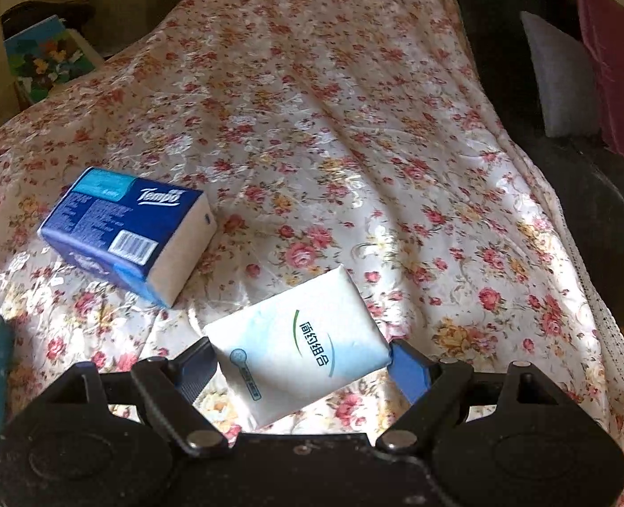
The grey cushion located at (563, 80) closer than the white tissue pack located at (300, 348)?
nope
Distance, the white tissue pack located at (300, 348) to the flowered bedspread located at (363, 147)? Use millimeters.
Straight line: 343 mm.
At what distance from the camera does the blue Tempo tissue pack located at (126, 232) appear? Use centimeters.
22.3 cm from the camera.
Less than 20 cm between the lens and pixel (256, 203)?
nope
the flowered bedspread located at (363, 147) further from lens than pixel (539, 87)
nope
